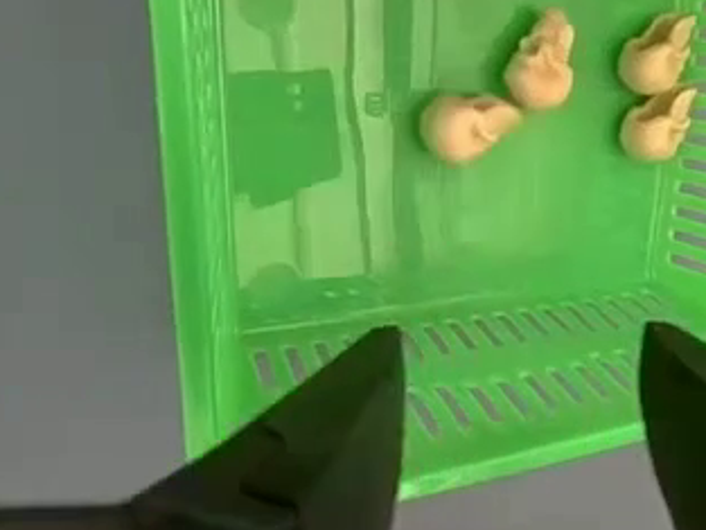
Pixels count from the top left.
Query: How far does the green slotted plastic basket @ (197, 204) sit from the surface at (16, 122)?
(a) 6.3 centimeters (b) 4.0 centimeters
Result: a
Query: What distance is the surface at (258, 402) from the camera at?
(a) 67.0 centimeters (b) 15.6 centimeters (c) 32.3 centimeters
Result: b
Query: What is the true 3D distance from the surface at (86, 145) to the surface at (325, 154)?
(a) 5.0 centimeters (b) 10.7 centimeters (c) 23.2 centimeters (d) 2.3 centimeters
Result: a
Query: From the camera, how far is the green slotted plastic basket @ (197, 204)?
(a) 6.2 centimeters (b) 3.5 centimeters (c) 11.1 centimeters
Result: c
